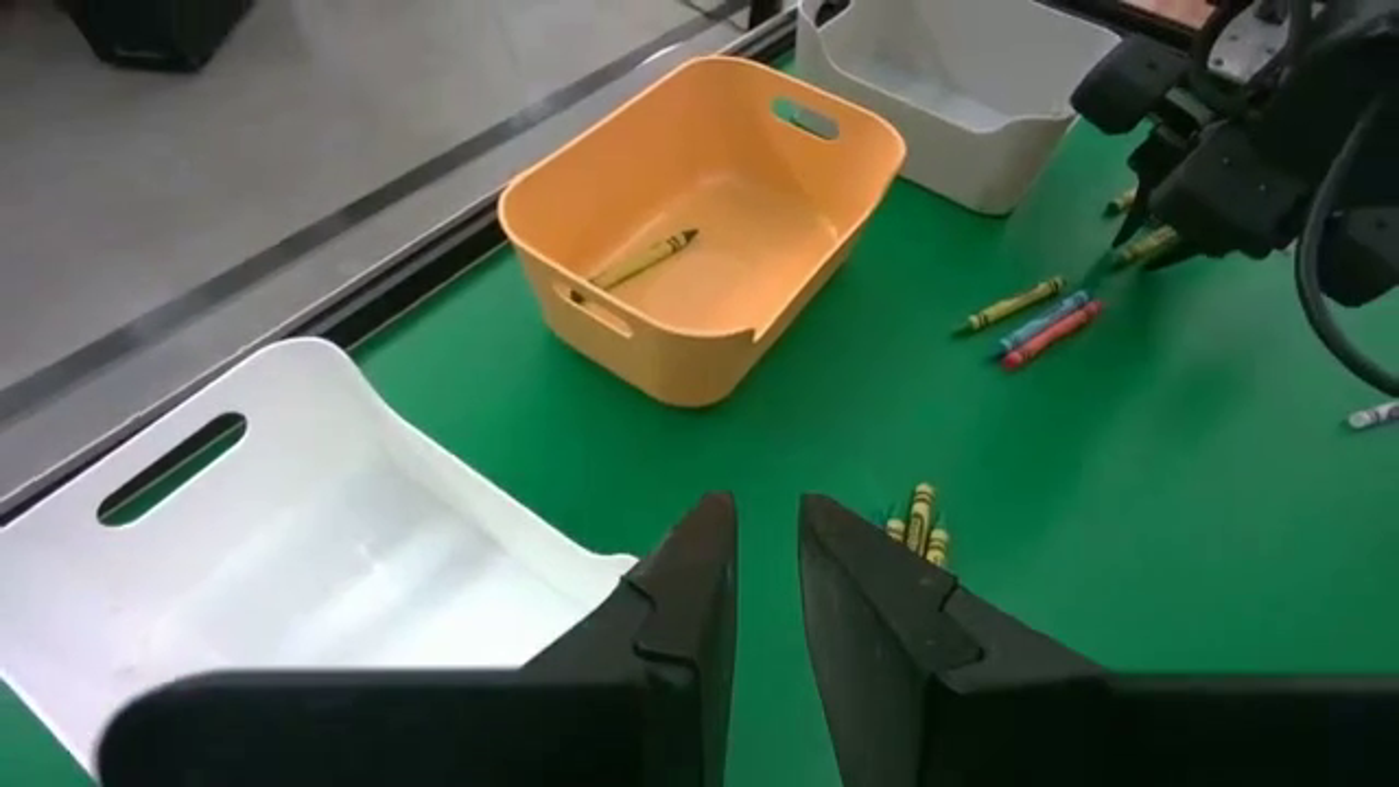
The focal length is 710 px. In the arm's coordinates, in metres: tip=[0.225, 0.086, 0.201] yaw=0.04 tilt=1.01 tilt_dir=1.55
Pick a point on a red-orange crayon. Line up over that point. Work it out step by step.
Red-orange crayon: pixel (1080, 318)
Where the gripper would land: (689, 775)
Offset right in the picture ≈ 0.231 m
Offset up in the picture ≈ 0.243 m
Picture right, in the arm's axes = (cos(yaw), sin(yaw)) = (cos(0.04), sin(0.04)) = (0.999, 0.040)
Picture up, in the arm's axes = (-sin(yaw), cos(yaw)) = (-0.040, 0.999)
Move = offset right · picture right + offset up · picture up = 0.231 · (0.999, 0.040) + 0.243 · (-0.040, 0.999) = (0.221, 0.252) m
Target = tip + move = (0.225, 0.086) + (0.221, 0.252) = (0.446, 0.338) m
Distance to move = √(0.221² + 0.252²) = 0.335 m
Lined up before moving (within 0.02 m)? 0.335 ≥ 0.02, so no
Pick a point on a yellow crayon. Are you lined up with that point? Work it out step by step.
Yellow crayon: pixel (659, 252)
Where the gripper would land: (689, 775)
Offset right in the picture ≈ -0.022 m
Offset up in the picture ≈ 0.278 m
Picture right, in the arm's axes = (cos(yaw), sin(yaw)) = (cos(0.04), sin(0.04)) = (0.999, 0.040)
Picture up, in the arm's axes = (-sin(yaw), cos(yaw)) = (-0.040, 0.999)
Move = offset right · picture right + offset up · picture up = -0.022 · (0.999, 0.040) + 0.278 · (-0.040, 0.999) = (-0.033, 0.277) m
Target = tip + move = (0.225, 0.086) + (-0.033, 0.277) = (0.192, 0.363) m
Distance to move = √((-0.033)² + 0.277²) = 0.279 m
Lined up (within 0.02 m)? 0.279 ≥ 0.02, so no
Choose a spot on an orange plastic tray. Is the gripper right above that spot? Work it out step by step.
Orange plastic tray: pixel (735, 156)
Where the gripper would land: (689, 775)
Offset right in the picture ≈ 0.024 m
Offset up in the picture ≈ 0.356 m
Picture right, in the arm's axes = (cos(yaw), sin(yaw)) = (cos(0.04), sin(0.04)) = (0.999, 0.040)
Picture up, in the arm's axes = (-sin(yaw), cos(yaw)) = (-0.040, 0.999)
Move = offset right · picture right + offset up · picture up = 0.024 · (0.999, 0.040) + 0.356 · (-0.040, 0.999) = (0.010, 0.357) m
Target = tip + move = (0.225, 0.086) + (0.010, 0.357) = (0.235, 0.443) m
Distance to move = √(0.010² + 0.357²) = 0.357 m
Lined up (within 0.02 m)? 0.357 ≥ 0.02, so no
